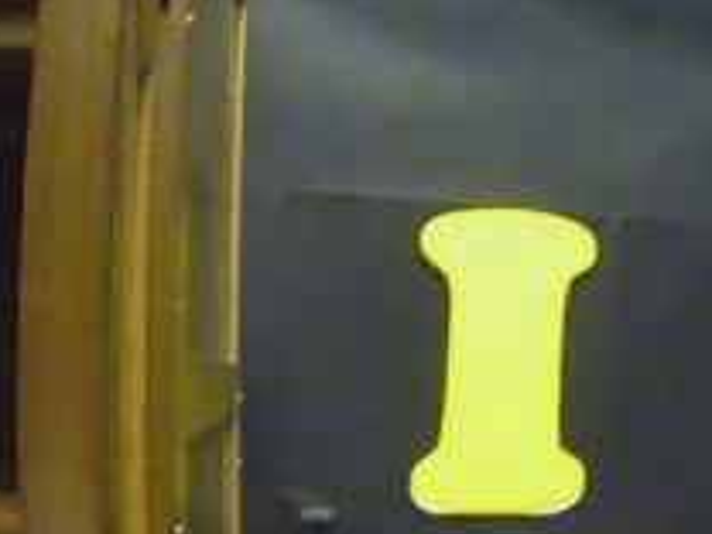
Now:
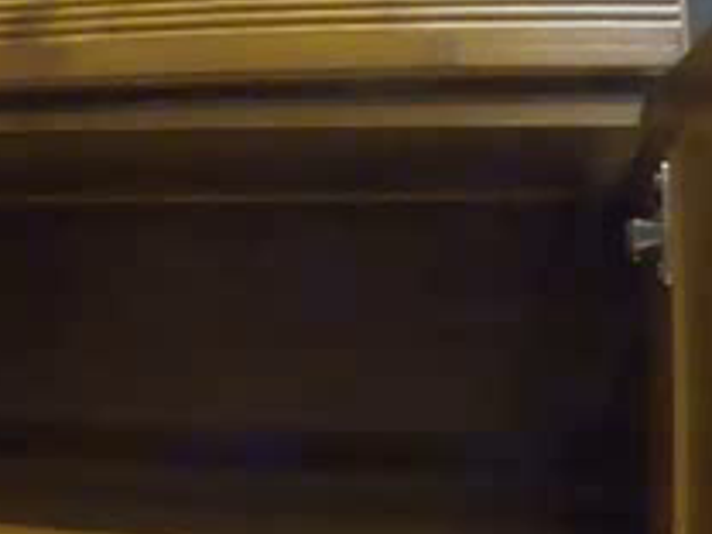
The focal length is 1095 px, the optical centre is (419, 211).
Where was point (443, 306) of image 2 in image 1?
hidden
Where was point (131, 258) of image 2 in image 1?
out of view
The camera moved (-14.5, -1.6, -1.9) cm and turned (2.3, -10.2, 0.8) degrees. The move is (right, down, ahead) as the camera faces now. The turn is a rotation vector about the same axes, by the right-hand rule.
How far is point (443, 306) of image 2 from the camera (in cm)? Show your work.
Same point in image 1: hidden, so can't triangulate
Depth by eye: about 79.5 cm
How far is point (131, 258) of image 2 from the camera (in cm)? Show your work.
Same point in image 1: out of view, so can't triangulate
Depth by eye: about 81.3 cm
